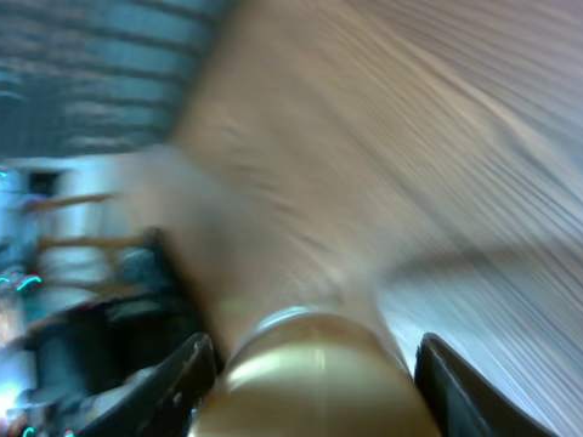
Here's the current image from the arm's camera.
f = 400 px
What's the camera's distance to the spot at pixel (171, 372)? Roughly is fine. 8 cm.
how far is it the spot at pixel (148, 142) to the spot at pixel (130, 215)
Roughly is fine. 22 cm.
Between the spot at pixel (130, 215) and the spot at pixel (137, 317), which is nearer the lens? The spot at pixel (137, 317).
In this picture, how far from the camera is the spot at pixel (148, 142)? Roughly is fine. 48 cm.
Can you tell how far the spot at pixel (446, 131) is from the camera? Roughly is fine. 25 cm.
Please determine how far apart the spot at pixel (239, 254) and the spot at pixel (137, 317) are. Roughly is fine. 13 cm.
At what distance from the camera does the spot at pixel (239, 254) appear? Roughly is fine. 43 cm.
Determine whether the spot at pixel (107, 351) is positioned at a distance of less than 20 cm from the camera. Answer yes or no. No.
